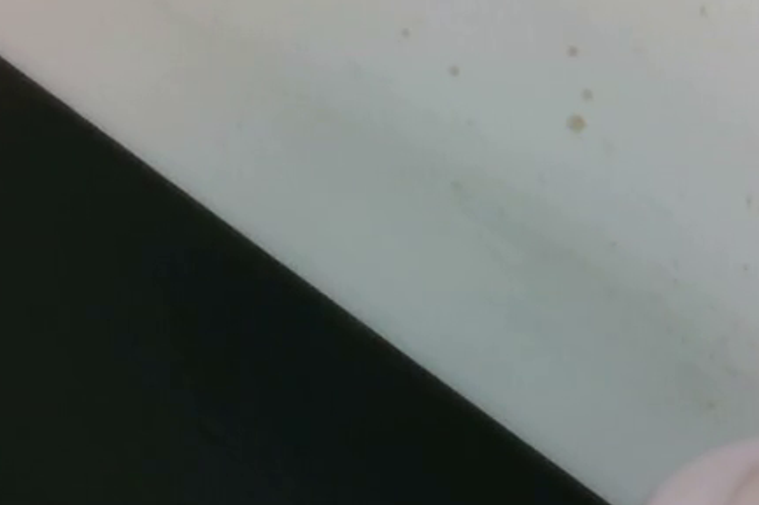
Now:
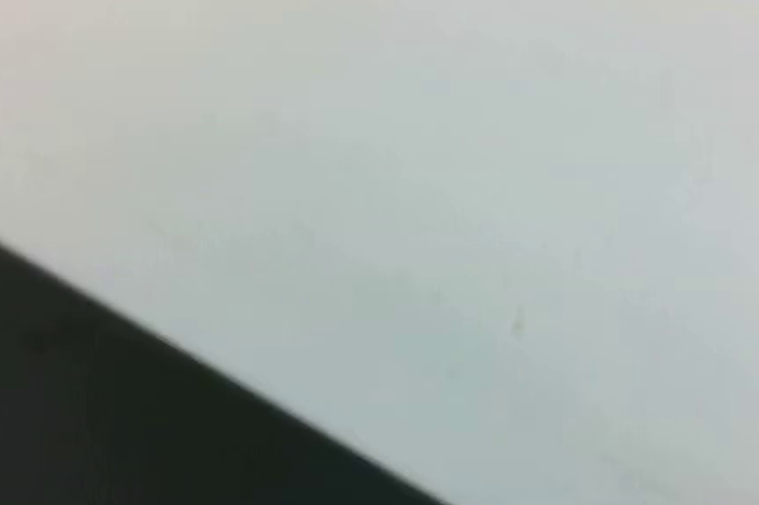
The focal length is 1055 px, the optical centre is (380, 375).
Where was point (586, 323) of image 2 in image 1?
[705, 133]
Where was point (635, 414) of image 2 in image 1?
[741, 284]
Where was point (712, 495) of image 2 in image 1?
out of view
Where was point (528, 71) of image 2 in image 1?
out of view
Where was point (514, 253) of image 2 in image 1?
[615, 0]
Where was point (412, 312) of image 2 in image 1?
[424, 90]
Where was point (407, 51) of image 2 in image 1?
out of view
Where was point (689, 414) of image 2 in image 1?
out of view
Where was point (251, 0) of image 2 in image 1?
out of view
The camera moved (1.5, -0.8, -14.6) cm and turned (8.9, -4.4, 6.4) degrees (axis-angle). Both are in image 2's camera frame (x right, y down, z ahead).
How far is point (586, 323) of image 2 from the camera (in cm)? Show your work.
Same point in image 1: (705, 133)
Lens distortion: small
With the camera's turn undone = (705, 133) rotated by (-8.9, 4.4, -6.4) degrees = (766, 258)
Parallax in x = 766 − 586 = 180 px
Pixels from centre = 766 − 380 = 386 px
Depth = (focal length × move right − pixels from centre × move ahead) / parallax = (1055 × 1.5 − 386 × (-14.6)) / 180 = (1582.5 − (-5635.6)) / 180 = 7218.1 / 180 = 40.1 cm
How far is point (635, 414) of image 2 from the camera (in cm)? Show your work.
Same point in image 1: (741, 284)
Lens distortion: small
With the camera's turn undone = (741, 284) rotated by (-8.9, 4.4, -6.4) degrees = (829, 402)
Parallax in x = 829 − 635 = 194 px
Pixels from centre = 829 − 380 = 449 px
Depth = (focal length × move right − pixels from centre × move ahead) / parallax = (1055 × 1.5 − 449 × (-14.6)) / 194 = (1582.5 − (-6555.4)) / 194 = 8137.9 / 194 = 41.9 cm
